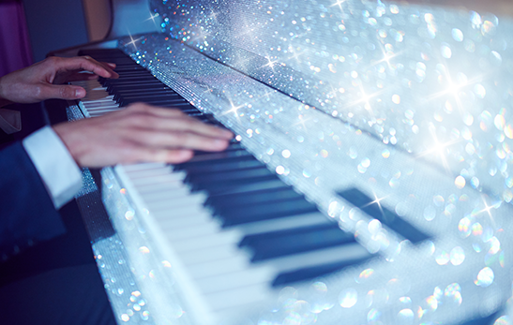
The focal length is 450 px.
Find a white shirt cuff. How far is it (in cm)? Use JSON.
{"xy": [53, 165], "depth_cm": 45.0}
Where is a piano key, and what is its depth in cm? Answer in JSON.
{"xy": [294, 241], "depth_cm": 34.8}
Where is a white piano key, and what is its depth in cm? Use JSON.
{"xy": [235, 280], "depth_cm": 32.1}
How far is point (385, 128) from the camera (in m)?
0.442
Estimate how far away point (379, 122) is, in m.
0.447
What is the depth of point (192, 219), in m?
0.374
